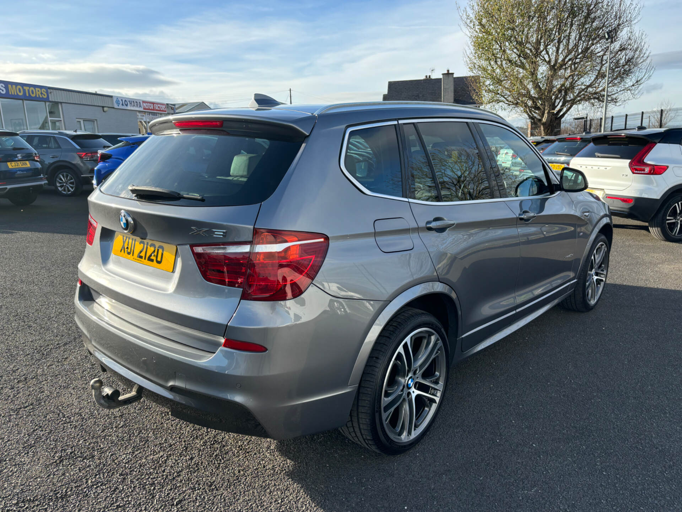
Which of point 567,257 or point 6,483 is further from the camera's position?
point 567,257

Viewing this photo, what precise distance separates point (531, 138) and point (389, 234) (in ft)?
52.4

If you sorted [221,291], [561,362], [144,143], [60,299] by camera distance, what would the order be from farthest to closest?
[60,299] → [561,362] → [144,143] → [221,291]

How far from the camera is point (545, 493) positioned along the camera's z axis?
2.31 metres

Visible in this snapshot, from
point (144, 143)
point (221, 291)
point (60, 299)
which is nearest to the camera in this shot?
point (221, 291)

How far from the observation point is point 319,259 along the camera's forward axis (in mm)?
2072

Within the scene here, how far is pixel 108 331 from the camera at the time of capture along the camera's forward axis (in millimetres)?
2400

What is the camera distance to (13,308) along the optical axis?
459 centimetres

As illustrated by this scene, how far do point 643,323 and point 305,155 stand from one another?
3744 millimetres

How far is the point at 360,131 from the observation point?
2.46 metres

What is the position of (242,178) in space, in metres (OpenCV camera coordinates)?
(-0.43, -0.34, 2.18)

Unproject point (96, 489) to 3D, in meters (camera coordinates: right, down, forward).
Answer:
(-1.13, 1.07, 2.30)

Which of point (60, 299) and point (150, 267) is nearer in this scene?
point (150, 267)

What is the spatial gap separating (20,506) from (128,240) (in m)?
1.25

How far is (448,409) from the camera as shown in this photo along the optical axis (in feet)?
9.97

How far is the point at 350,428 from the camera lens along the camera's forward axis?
2.41 meters

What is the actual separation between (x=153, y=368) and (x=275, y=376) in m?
0.58

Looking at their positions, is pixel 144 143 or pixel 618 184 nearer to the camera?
pixel 144 143

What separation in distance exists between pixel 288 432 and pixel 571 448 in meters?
1.55

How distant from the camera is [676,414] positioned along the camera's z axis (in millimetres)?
2979

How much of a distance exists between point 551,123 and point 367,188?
2882cm

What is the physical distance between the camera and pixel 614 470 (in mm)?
2463

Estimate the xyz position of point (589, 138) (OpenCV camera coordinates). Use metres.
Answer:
(4.83, -2.28, 9.70)
